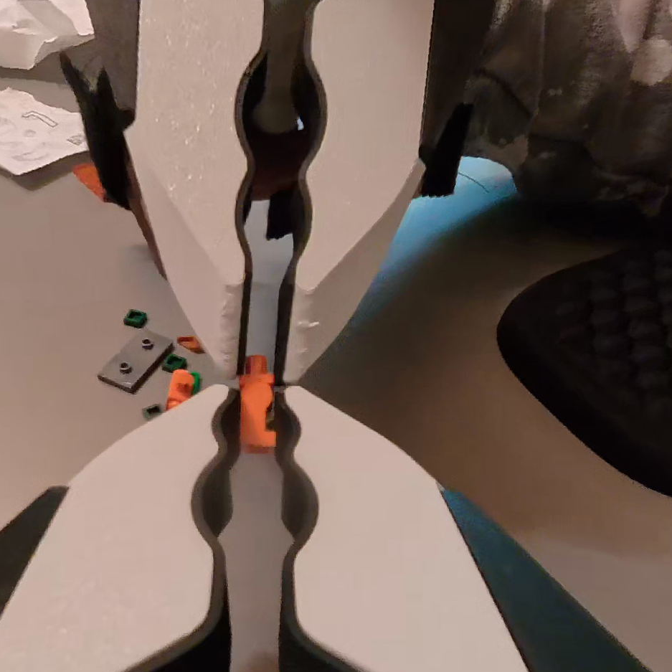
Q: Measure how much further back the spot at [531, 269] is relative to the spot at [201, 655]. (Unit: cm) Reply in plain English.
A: 26.8 centimetres more distance.
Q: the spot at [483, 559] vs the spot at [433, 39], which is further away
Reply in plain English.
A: That would be the spot at [433, 39].
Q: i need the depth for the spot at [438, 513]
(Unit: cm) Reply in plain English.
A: The spot at [438, 513] sits about 8.9 centimetres away.
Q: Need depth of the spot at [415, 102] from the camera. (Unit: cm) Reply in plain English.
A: 13.6 centimetres.
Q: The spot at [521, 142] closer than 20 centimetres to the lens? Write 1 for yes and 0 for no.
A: 0
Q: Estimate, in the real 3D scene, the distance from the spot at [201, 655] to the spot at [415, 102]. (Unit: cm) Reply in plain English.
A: Roughly 11.7 centimetres in a straight line.
